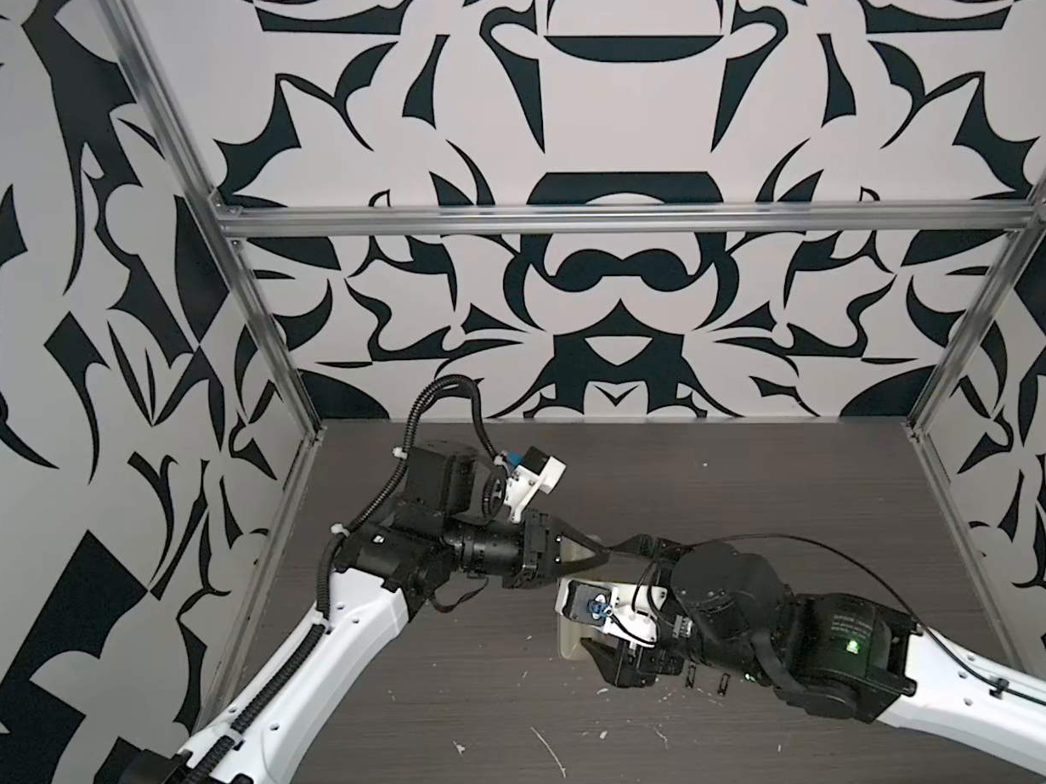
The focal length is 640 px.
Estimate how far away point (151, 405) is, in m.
0.839
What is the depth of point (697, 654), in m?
0.527
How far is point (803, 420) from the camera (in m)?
1.276
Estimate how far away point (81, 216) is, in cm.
72.2
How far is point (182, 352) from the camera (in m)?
0.909
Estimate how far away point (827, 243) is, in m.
1.004
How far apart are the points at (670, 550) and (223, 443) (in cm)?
77.3
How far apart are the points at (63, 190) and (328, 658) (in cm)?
63.1
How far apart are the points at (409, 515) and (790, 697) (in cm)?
36.3
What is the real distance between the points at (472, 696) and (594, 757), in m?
0.188
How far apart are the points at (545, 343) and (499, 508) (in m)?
0.547
